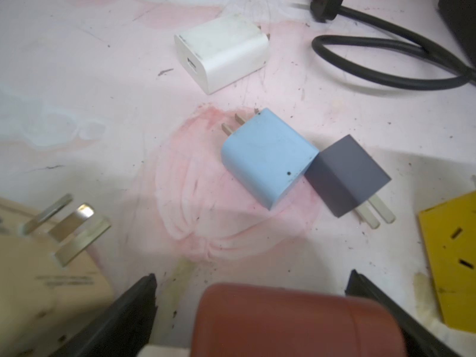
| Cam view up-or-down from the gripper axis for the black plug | up |
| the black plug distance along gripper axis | 184 mm |
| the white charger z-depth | 146 mm |
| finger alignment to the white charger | 22 mm to the left / 98 mm up |
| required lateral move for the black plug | right |
